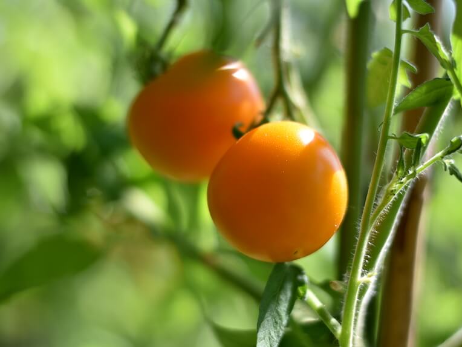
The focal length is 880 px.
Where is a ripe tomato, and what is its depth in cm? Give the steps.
Position in the image: (279, 192)
Endpoints: (234, 245), (323, 138)
Size in pixels = √((323 - 234)² + (245 - 138)²) = 139 px
True size ≈ 4.5 cm
Depth = focal length · true size / size in pixels = 880 · 4.5 / 139 = 28.5 cm
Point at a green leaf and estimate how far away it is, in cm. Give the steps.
Position in the image: (426, 94)
Endpoints: (394, 109), (452, 83)
Size in pixels = √((452 - 394)² + (109 - 83)²) = 64 px
True size ≈ 2.0 cm
Depth = focal length · true size / size in pixels = 880 · 2.0 / 64 = 27.5 cm
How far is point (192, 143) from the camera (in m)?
0.34
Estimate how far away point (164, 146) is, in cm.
34.9
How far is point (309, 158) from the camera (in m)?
0.28
